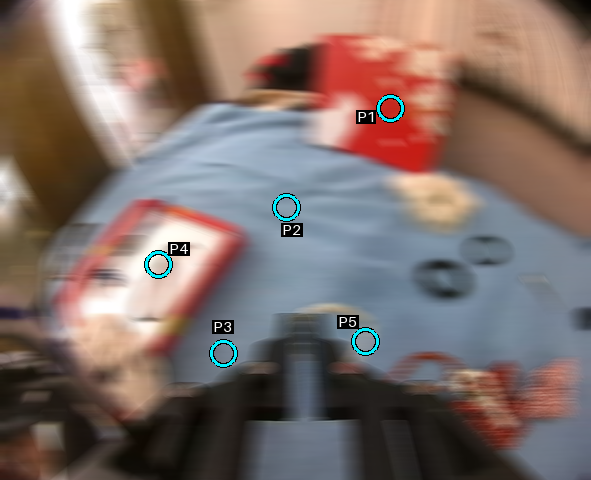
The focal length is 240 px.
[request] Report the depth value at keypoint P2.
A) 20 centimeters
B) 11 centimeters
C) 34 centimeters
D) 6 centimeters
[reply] C) 34 centimeters
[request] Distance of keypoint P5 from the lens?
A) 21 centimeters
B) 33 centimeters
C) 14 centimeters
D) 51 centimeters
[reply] A) 21 centimeters
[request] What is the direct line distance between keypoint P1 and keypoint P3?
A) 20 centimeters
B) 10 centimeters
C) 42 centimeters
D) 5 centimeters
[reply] C) 42 centimeters
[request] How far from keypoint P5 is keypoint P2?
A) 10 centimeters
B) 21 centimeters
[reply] B) 21 centimeters
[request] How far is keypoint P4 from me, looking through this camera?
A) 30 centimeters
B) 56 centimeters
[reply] A) 30 centimeters
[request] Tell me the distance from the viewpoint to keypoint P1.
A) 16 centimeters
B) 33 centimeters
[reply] B) 33 centimeters
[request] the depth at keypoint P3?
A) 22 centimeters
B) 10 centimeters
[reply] A) 22 centimeters
